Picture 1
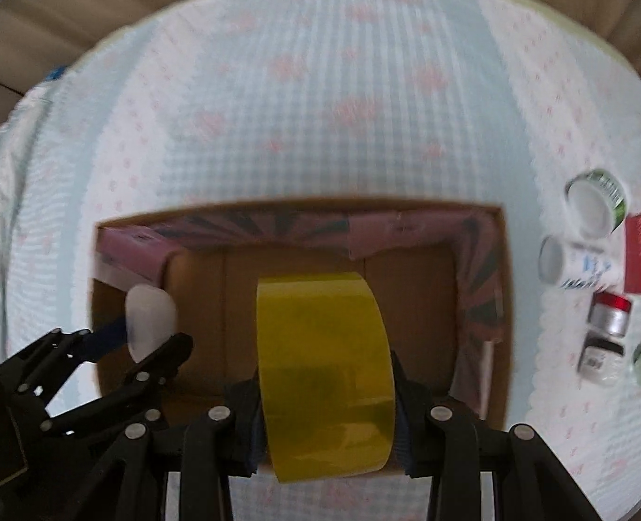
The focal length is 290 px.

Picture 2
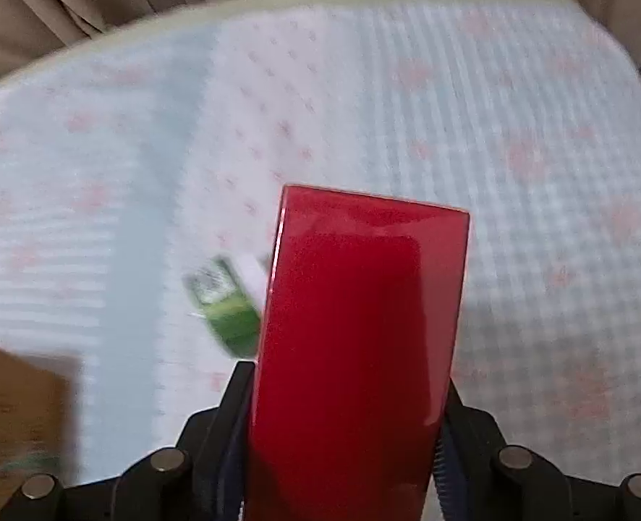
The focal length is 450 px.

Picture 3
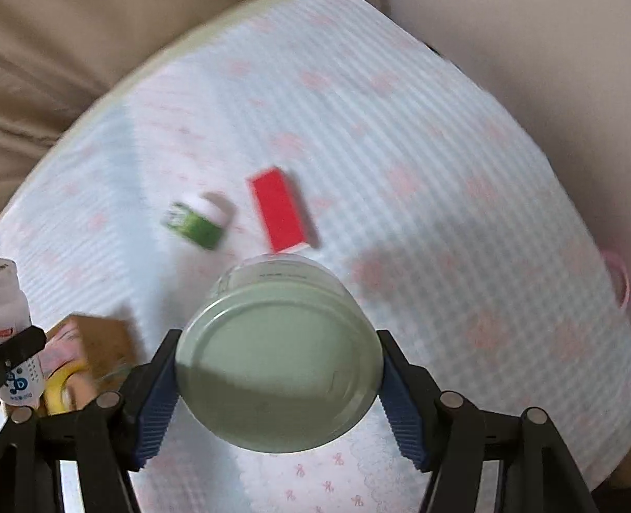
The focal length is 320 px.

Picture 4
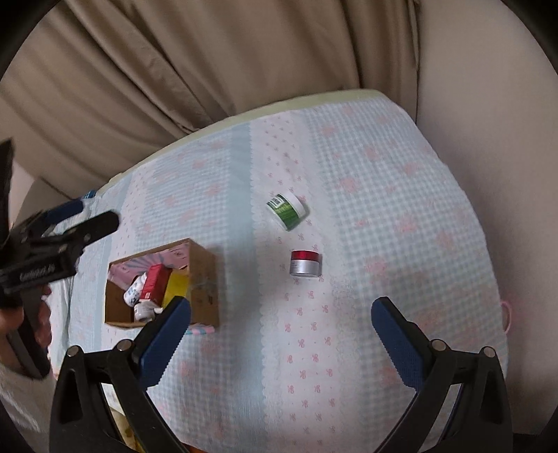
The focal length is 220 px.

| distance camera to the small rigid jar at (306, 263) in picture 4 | 36 cm |
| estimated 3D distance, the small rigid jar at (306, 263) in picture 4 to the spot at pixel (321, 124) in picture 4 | 40 cm |
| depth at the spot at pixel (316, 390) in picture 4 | 29 cm |
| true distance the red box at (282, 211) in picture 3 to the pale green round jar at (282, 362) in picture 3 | 26 cm |
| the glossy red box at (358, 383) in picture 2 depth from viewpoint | 9 cm |
